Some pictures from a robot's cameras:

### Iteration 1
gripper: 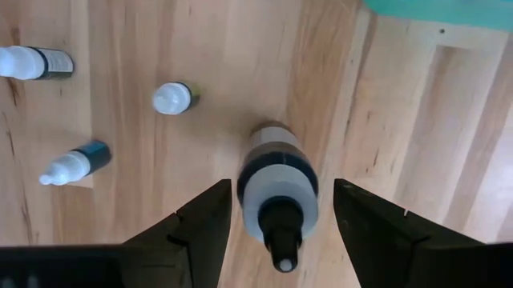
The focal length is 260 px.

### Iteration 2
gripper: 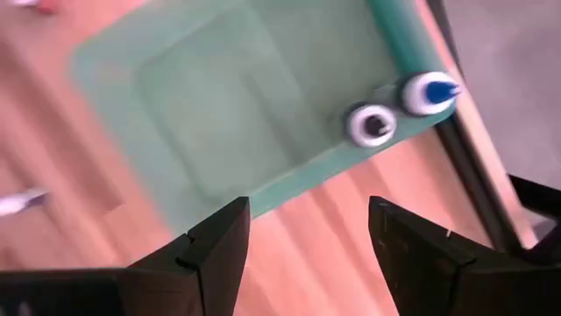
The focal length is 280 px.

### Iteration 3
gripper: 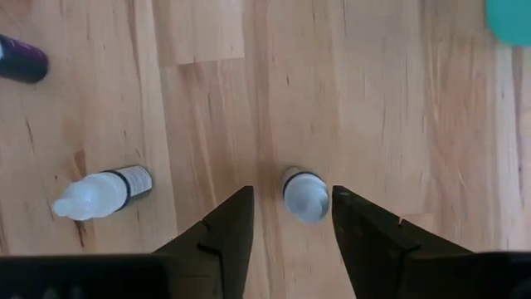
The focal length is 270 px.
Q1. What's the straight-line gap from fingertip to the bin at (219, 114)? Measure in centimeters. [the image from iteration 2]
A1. The separation between the fingertips and the bin at (219, 114) measures 20.4 centimeters.


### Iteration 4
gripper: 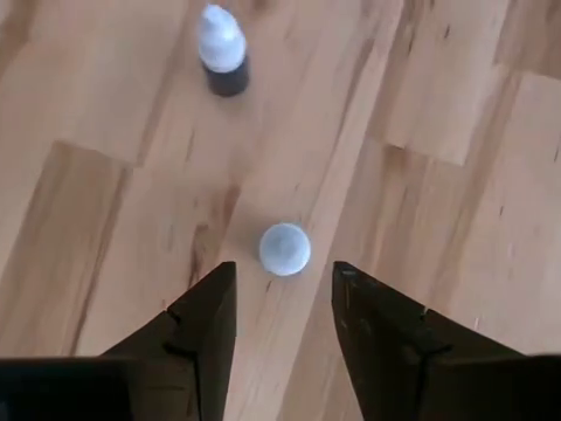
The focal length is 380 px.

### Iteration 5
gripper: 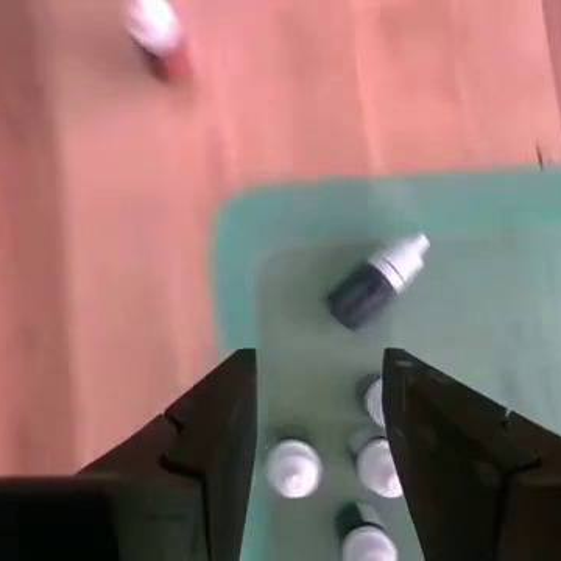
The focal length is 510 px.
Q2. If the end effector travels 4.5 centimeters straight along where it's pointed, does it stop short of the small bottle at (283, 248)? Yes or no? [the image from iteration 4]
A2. No.

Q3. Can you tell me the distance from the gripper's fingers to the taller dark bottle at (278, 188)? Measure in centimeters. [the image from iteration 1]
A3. The distance separating the taller dark bottle at (278, 188) from the fingertips is 1.9 centimeters.

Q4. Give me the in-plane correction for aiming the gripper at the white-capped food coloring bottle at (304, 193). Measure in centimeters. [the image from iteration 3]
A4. Lining the jaws up with the white-capped food coloring bottle at (304, 193) requires a translation of 0.3 centimeters to the right and 0.5 centimeters up.

